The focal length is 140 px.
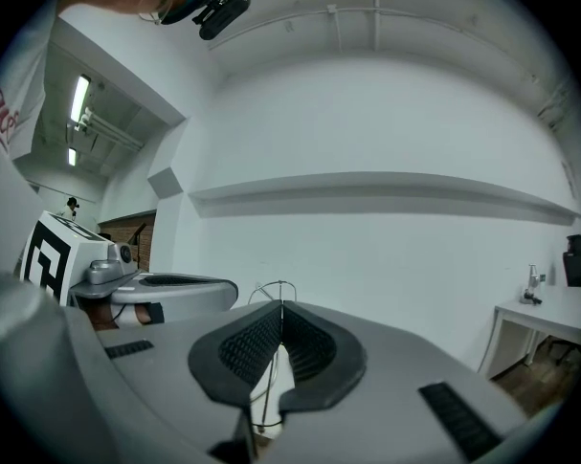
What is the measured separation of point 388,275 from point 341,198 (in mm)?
465

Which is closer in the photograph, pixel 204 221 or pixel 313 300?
pixel 313 300

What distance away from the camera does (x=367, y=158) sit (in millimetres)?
589

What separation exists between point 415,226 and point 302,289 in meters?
0.686

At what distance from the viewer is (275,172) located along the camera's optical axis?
0.706 meters

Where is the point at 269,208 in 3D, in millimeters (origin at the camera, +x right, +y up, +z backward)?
(-127, 145, -860)

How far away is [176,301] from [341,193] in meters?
0.805

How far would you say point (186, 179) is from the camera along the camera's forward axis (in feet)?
2.840

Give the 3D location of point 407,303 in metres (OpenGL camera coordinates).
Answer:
(0.598, -0.365, -0.578)

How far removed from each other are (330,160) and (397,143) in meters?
0.363

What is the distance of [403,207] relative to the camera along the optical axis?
25.65 inches

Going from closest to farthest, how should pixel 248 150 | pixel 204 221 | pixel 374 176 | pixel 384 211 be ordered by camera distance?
pixel 374 176 < pixel 384 211 < pixel 248 150 < pixel 204 221

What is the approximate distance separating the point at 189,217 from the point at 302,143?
90.5 centimetres

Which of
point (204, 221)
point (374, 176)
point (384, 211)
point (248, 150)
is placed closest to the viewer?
point (374, 176)

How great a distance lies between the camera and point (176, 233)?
0.819m

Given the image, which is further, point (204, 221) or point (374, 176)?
point (204, 221)

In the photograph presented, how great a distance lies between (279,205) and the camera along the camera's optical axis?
0.845m

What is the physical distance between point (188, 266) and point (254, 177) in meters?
0.777

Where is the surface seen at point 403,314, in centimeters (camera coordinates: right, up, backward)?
(58.2, -42.1, -57.5)

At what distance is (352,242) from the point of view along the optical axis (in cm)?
70.3

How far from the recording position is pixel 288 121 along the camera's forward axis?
74.7 centimetres

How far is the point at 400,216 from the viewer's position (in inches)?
25.60

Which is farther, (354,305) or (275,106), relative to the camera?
(275,106)
